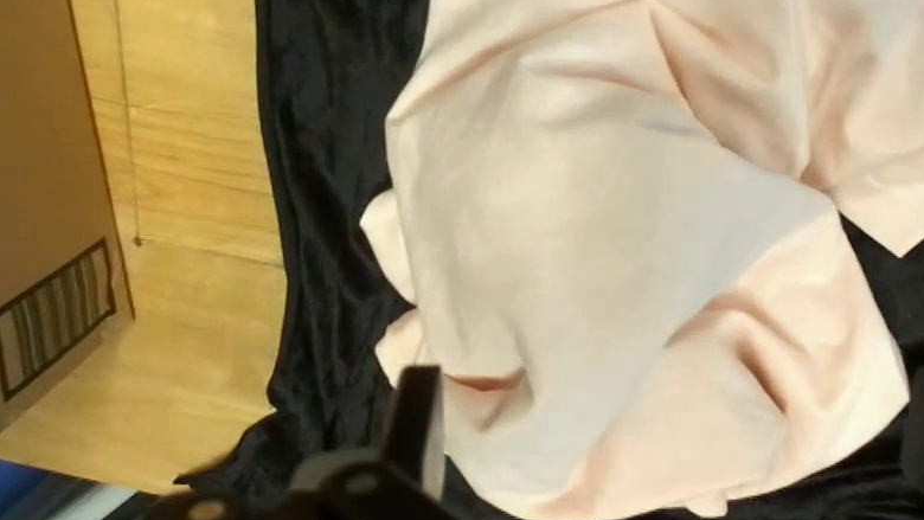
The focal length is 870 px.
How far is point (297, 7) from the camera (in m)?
0.336
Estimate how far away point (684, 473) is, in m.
0.306
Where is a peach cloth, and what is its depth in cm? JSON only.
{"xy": [697, 76], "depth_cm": 27.3}
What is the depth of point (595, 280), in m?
0.256
